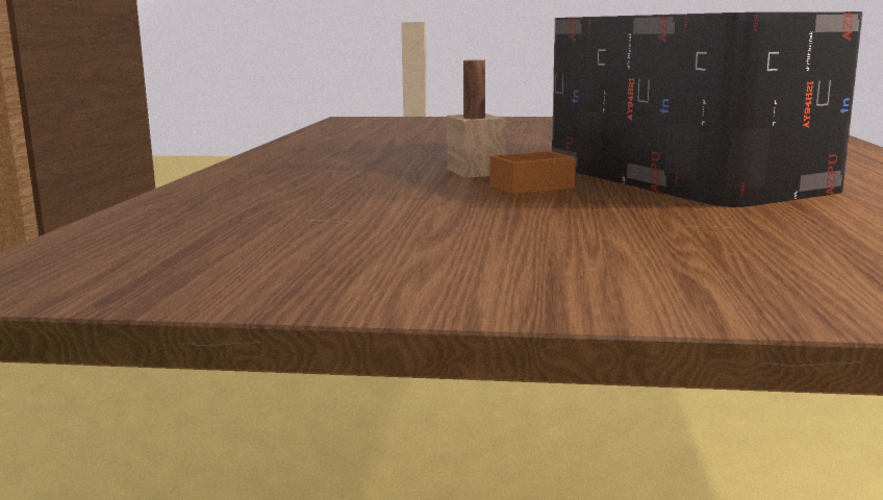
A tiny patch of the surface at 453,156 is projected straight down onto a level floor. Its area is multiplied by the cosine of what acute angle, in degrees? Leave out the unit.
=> 90
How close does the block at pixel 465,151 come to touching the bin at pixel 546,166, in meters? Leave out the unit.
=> 0.052
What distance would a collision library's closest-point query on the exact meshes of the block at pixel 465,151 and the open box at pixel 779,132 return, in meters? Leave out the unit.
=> 0.076
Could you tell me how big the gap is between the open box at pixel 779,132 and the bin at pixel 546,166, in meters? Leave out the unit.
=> 0.054
